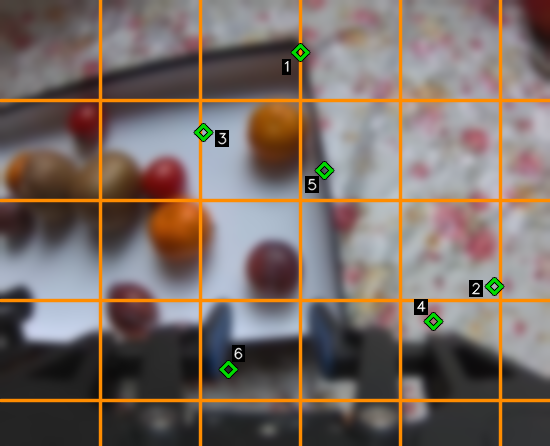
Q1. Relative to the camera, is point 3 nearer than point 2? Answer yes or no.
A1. no

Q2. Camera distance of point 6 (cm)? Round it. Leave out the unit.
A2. 23

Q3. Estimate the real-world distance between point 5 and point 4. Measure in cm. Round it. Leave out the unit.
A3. 12

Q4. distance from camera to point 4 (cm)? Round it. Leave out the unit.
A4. 23

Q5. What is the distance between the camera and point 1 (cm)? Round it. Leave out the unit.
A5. 26

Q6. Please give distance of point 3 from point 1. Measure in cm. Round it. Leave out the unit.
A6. 10

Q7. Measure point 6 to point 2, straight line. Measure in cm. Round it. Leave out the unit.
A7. 19

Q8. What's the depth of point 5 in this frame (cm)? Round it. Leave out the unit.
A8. 23

